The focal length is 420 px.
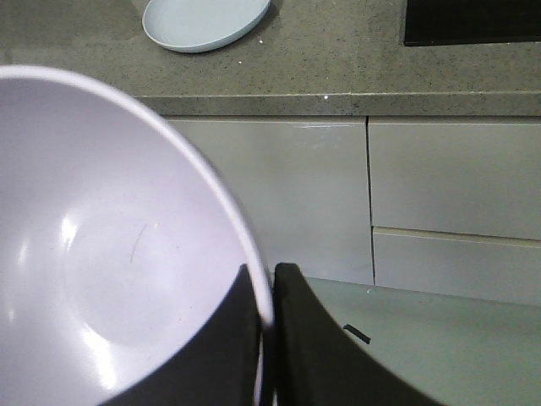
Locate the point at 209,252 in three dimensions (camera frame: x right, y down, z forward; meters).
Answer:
(-0.021, 0.021, 0.142)

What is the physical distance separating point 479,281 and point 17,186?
0.991 m

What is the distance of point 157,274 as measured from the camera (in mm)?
154

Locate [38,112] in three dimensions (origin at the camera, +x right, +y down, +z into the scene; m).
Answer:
(-0.072, -0.024, 0.130)

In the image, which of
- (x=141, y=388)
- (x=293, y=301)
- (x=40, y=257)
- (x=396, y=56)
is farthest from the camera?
(x=396, y=56)

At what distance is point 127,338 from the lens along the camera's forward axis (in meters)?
0.156

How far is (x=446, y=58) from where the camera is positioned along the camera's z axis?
0.537m

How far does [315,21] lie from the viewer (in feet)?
2.088

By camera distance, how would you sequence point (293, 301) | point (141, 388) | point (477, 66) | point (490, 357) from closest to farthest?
point (141, 388)
point (293, 301)
point (477, 66)
point (490, 357)

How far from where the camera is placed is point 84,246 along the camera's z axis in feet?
0.522

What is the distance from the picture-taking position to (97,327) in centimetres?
15.9

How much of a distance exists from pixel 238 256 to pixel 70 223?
0.234 ft

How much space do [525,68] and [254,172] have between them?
43.5 centimetres

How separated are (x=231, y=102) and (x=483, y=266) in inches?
25.39

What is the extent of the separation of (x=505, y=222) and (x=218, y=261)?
0.727 meters

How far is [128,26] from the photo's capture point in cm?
74.7

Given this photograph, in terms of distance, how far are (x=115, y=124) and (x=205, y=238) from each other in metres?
0.047

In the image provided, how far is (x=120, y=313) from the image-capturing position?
157 millimetres

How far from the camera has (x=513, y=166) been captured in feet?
1.991

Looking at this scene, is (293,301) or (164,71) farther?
(164,71)

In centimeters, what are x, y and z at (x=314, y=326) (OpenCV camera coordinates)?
(0.8, 2.7, 8.3)

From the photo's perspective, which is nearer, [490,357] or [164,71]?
[164,71]

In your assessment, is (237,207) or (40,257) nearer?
(237,207)
